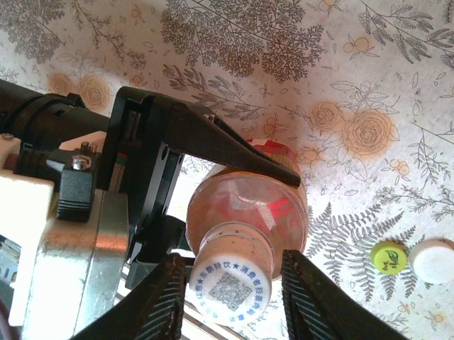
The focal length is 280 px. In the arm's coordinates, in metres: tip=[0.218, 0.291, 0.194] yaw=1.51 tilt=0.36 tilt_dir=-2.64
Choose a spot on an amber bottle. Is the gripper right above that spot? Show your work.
Amber bottle: at (252, 205)
Spot straight below the gripper: (233, 264)
Error right in the image ≈ 0.001 m
Error up in the image ≈ 0.009 m
Image right, in the arm's axes = (cos(yaw), sin(yaw)) = (cos(1.51), sin(1.51)) = (0.061, 0.998)
Image up, in the arm's axes = (-sin(yaw), cos(yaw)) = (-0.998, 0.061)
Move = error right · image right + error up · image up = 0.001 · (0.061, 0.998) + 0.009 · (-0.998, 0.061) = (-0.009, 0.002) m
New position = tip + move = (0.218, 0.291) + (-0.009, 0.002) = (0.209, 0.293) m
Length of the move = √((-0.009)² + 0.002²) = 0.009 m
Lined up (within 0.02 m)? 0.009 < 0.02, so yes
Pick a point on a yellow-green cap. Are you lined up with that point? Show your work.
Yellow-green cap: at (388, 256)
Spot straight below the gripper: (233, 264)
Error right in the image ≈ 0.114 m
Error up in the image ≈ -0.075 m (measured parallel to the ground, though from here the point appears above the landing spot)
Image right, in the arm's axes = (cos(yaw), sin(yaw)) = (cos(1.51), sin(1.51)) = (0.061, 0.998)
Image up, in the arm's axes = (-sin(yaw), cos(yaw)) = (-0.998, 0.061)
Move = error right · image right + error up · image up = 0.114 · (0.061, 0.998) + (-0.075) · (-0.998, 0.061) = (0.082, 0.109) m
New position = tip + move = (0.218, 0.291) + (0.082, 0.109) = (0.300, 0.400) m
Length of the move = √(0.082² + 0.109²) = 0.136 m
Lined up (within 0.02 m)? 0.136 ≥ 0.02, so no
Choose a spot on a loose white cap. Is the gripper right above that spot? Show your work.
Loose white cap: at (433, 261)
Spot straight below the gripper: (233, 264)
Error right in the image ≈ 0.153 m
Error up in the image ≈ -0.079 m
Image right, in the arm's axes = (cos(yaw), sin(yaw)) = (cos(1.51), sin(1.51)) = (0.061, 0.998)
Image up, in the arm's axes = (-sin(yaw), cos(yaw)) = (-0.998, 0.061)
Move = error right · image right + error up · image up = 0.153 · (0.061, 0.998) + (-0.079) · (-0.998, 0.061) = (0.088, 0.148) m
New position = tip + move = (0.218, 0.291) + (0.088, 0.148) = (0.306, 0.439) m
Length of the move = √(0.088² + 0.148²) = 0.172 m
Lined up (within 0.02 m)? 0.172 ≥ 0.02, so no
